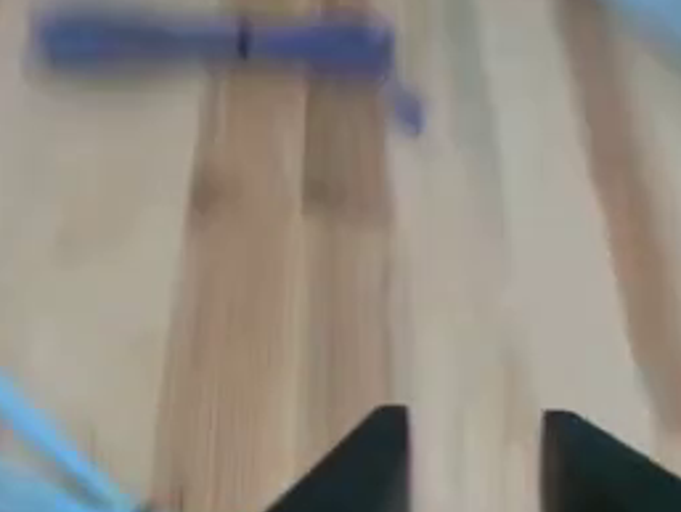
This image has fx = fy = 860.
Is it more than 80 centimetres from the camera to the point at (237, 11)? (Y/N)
N.
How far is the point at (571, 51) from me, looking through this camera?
Approx. 44.9 centimetres.
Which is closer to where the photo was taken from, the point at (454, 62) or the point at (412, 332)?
The point at (412, 332).
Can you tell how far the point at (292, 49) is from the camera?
Approx. 39.0 centimetres.
